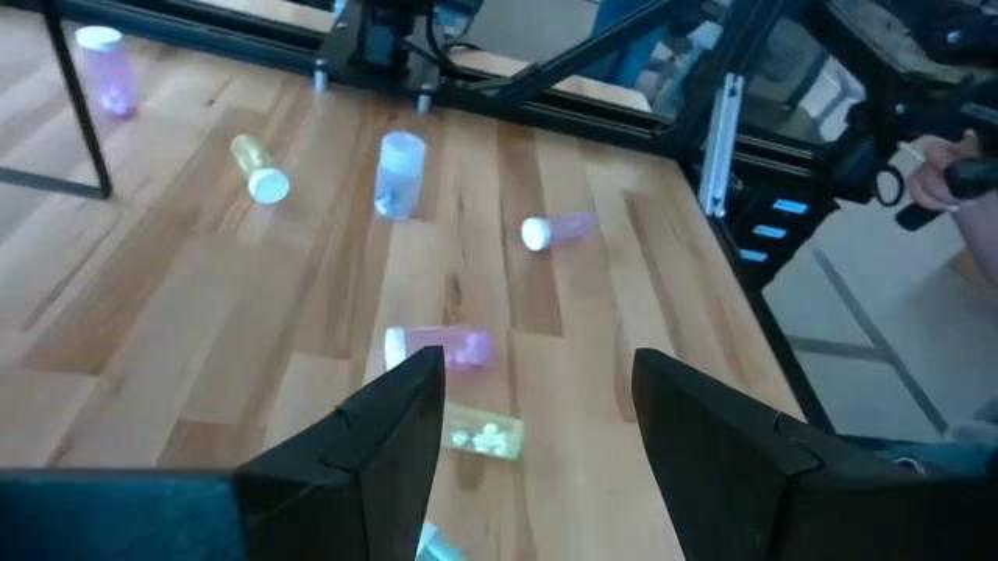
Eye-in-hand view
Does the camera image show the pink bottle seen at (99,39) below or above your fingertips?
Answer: Above.
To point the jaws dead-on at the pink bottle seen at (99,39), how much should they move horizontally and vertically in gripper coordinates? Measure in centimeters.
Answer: 30.8 cm left, 9.9 cm up.
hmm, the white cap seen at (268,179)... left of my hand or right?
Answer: Left.
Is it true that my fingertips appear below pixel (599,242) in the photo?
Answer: Yes.
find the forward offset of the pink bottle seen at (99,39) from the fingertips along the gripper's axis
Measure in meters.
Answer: 0.309 m.
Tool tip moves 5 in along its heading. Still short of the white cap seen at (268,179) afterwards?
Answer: Yes.
